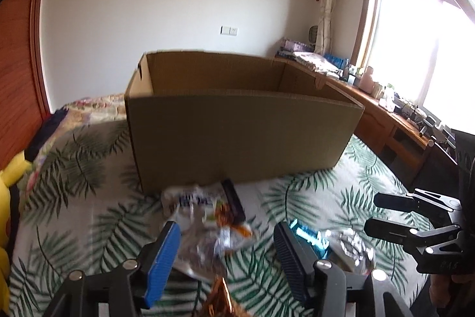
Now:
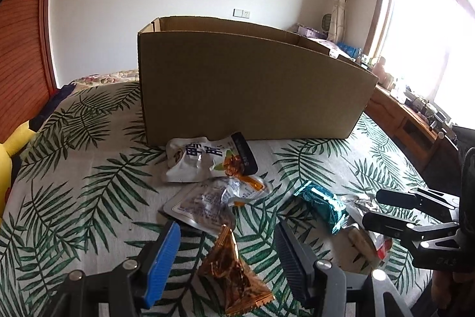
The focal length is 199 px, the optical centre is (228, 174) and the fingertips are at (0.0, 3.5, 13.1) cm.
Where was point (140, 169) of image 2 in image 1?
[139, 220]
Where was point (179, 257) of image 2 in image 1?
[180, 300]
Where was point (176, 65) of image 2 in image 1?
[164, 126]
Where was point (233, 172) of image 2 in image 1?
[223, 222]
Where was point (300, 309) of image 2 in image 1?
out of view
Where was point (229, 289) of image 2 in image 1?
out of view
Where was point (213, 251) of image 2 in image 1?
[210, 297]
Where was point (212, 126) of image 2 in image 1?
[202, 171]
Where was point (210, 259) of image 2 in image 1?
[208, 303]
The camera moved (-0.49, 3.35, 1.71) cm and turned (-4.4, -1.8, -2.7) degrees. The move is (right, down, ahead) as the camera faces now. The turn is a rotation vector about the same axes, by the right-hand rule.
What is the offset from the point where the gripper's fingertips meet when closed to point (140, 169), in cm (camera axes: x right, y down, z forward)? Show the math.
Same point in image 1: (139, 220)
Lens distortion: too large to triangulate
Depth ≈ 17.9 cm
Right of the camera ≈ -8.5 cm
Down from the camera ≈ -0.4 cm
From the fingertips = (right, down, depth) − fingertips = (-8.5, -0.4, 17.9) − (0.0, 3.5, 13.1) = (-8.5, -3.9, 4.8) cm
Would closing now pinch that exact spot? no
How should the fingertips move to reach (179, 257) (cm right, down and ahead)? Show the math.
Same point in image 1: (180, 300)
Lens distortion: too large to triangulate
Depth ≈ 13.1 cm
Right of the camera ≈ -3.5 cm
Down from the camera ≈ 5.9 cm
From the fingertips = (right, down, depth) − fingertips = (-3.5, 5.9, 13.1) − (0.0, 3.5, 13.1) = (-3.5, 2.4, 0.0) cm
Would closing now pinch that exact spot? no
